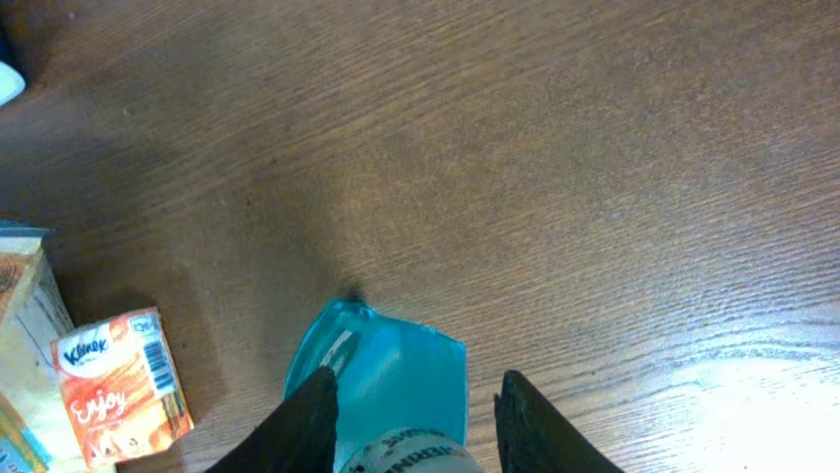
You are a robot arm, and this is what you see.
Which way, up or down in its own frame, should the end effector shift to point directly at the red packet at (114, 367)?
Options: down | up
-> down
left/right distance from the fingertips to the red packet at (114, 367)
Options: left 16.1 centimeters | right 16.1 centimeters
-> left 16.1 centimeters
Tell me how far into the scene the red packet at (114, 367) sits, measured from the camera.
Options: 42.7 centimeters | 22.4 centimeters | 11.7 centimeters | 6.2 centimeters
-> 22.4 centimeters
